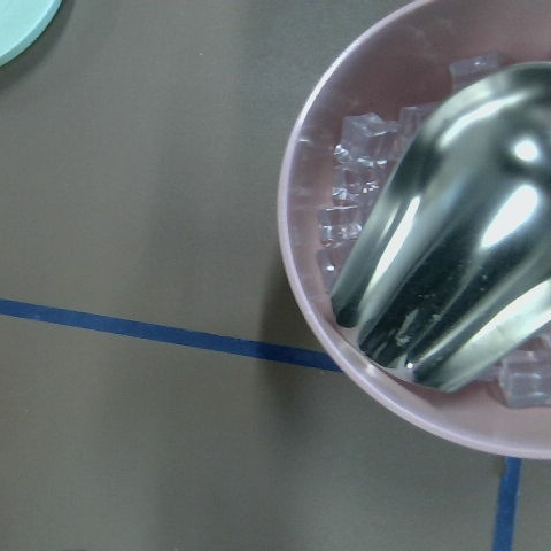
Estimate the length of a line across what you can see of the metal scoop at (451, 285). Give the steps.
True size ~ 13.3 cm
Edges: (451, 98), (451, 390)
Size in pixels = 390 - 98 = 292 px
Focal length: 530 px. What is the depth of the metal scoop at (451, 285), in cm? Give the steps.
Distance = focal length * true size / size in pixels = 530 * 13.3 / 292 = 24.1 cm
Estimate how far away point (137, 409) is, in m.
0.328
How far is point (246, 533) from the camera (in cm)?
31.2
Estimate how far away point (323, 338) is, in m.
0.228
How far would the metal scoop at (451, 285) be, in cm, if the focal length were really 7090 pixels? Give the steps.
Distance = focal length * true size / size in pixels = 7090 * 13.3 / 292 = 322.9 cm
